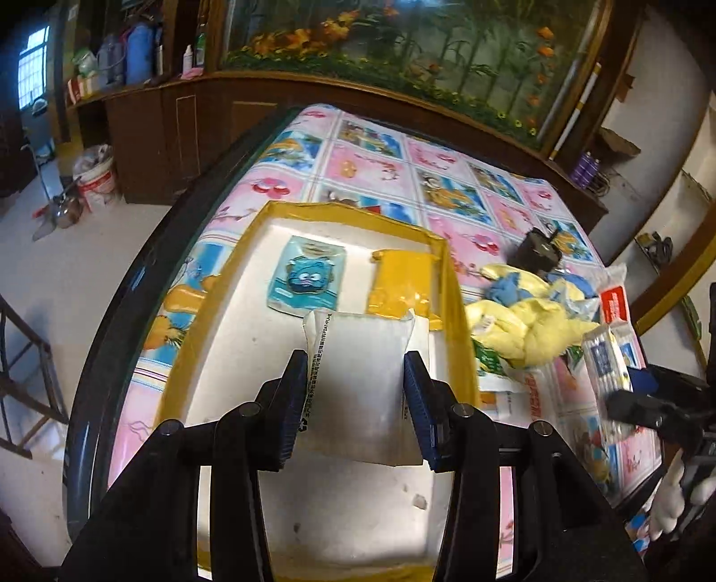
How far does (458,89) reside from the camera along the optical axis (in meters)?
0.990

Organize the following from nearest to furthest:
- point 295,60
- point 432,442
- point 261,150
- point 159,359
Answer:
1. point 432,442
2. point 159,359
3. point 261,150
4. point 295,60

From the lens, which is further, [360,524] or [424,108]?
[424,108]

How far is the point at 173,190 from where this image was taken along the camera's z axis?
3.909ft

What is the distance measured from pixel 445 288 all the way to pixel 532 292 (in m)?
0.139

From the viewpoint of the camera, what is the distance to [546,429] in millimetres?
61

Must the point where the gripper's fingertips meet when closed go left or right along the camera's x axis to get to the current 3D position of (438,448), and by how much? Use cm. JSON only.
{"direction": "right", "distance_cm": 2.5}

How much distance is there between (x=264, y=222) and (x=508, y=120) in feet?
4.770

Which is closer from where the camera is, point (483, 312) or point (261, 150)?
point (483, 312)

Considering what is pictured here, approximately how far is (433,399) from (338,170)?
0.359 metres

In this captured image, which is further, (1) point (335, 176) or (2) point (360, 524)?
(1) point (335, 176)

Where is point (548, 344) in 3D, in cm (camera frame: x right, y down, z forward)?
(18.7, 5.0, 21.5)

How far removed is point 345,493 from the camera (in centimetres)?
14.1

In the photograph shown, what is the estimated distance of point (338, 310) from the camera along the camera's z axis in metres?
0.226

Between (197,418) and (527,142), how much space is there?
1667 millimetres

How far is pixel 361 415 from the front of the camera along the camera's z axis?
0.107 m

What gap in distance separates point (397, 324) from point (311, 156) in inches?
13.42

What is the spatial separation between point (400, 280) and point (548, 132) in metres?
1.562

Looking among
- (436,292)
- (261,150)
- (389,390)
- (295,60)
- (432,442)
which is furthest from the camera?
(295,60)

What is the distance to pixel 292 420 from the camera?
83 mm

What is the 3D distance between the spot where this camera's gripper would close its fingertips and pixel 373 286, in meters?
0.114

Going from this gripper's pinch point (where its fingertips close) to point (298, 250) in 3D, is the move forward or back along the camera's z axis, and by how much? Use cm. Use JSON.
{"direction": "forward", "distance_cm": 9.8}

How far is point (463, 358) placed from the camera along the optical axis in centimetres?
18.9

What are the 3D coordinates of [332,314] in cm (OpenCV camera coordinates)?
(-1.0, 1.0, 13.0)

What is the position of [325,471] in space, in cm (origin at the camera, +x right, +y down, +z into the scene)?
(-1.8, 11.3, 14.8)

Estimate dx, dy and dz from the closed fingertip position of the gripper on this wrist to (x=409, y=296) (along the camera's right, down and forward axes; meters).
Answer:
(0.046, -0.032, 0.096)

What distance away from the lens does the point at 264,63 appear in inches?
34.27
